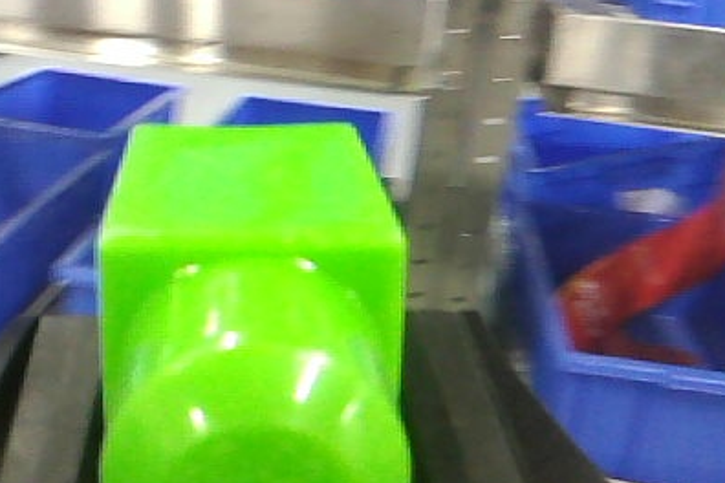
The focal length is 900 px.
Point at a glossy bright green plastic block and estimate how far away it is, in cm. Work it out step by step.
Pixel: (255, 247)
Opposite edges: (102, 360), (402, 358)
Apparent size = √((402 - 102)² + (360 - 358)²) = 300 px
Real size ≈ 3.2 cm
Distance from the camera = focal length × real size / apparent size = 900 × 3.2 / 300 = 9.6 cm
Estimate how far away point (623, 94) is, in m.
0.854
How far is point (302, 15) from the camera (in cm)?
92.9
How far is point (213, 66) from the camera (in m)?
0.937
